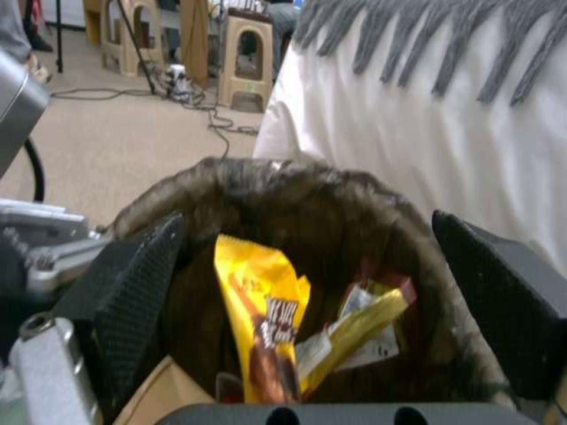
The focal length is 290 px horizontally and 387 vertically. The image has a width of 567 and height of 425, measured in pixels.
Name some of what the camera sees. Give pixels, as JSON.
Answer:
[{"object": "yellow snack wrapper", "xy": [266, 319]}]

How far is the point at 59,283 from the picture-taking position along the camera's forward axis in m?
0.121
